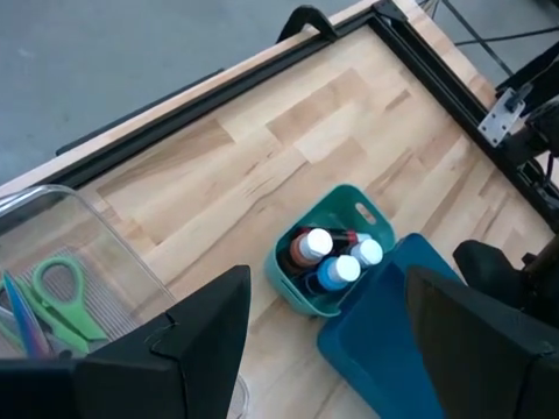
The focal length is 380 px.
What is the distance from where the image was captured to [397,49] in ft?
2.27

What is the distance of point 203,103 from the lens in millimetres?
483

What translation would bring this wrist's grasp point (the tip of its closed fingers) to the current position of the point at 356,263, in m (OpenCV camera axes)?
(0.063, 0.034, 0.266)

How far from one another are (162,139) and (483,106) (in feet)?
1.99

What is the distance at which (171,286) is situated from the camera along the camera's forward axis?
40.1 centimetres

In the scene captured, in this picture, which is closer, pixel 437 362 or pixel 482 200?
pixel 437 362

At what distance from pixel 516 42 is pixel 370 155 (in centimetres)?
296.6

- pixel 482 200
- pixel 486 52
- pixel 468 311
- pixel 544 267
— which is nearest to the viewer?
pixel 468 311

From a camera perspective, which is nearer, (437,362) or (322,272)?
(437,362)

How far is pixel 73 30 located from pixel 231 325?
170.2 cm

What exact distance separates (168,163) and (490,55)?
2.74 m

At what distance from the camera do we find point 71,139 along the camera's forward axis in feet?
4.22

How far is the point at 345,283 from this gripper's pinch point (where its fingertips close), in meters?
0.28

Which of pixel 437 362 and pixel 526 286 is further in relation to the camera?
pixel 526 286

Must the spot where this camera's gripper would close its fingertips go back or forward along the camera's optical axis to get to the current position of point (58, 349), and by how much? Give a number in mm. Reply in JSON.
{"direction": "forward", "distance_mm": 223}

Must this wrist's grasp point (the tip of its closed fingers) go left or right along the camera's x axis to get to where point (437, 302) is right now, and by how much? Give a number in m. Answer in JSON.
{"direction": "right", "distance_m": 0.021}

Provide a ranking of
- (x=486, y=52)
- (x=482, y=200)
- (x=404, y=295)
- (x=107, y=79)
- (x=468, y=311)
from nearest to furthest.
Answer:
(x=468, y=311) < (x=404, y=295) < (x=482, y=200) < (x=107, y=79) < (x=486, y=52)

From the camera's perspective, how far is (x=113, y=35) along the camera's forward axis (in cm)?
149.6

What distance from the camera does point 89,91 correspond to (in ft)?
4.51

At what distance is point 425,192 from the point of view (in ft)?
1.95

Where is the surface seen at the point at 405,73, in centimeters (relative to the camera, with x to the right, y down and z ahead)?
(23.4, -25.0, 68.7)

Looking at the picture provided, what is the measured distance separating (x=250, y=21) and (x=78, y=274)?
1.73 m

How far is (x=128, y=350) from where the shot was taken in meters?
0.06

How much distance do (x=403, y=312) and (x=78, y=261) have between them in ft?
1.28

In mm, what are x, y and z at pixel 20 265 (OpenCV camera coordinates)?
(-242, 53, 359)

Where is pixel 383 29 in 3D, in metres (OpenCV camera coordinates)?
(0.193, -0.332, 0.687)

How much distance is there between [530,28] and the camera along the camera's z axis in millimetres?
2907
